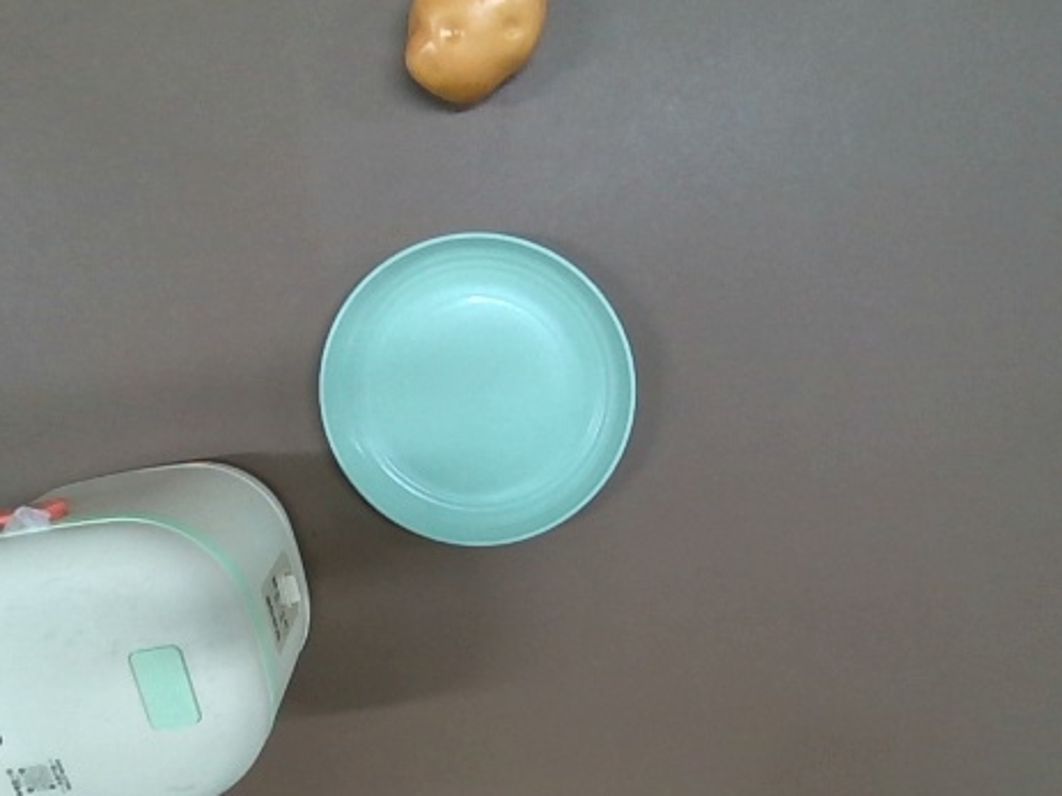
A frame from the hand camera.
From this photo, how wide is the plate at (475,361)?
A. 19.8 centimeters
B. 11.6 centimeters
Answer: A. 19.8 centimeters
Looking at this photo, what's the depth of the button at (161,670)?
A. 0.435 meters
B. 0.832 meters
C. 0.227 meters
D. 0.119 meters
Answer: A. 0.435 meters
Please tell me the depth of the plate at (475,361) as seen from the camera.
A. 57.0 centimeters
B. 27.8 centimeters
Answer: A. 57.0 centimeters
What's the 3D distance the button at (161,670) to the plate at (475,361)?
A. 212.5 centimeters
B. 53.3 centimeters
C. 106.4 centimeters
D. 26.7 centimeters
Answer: D. 26.7 centimeters
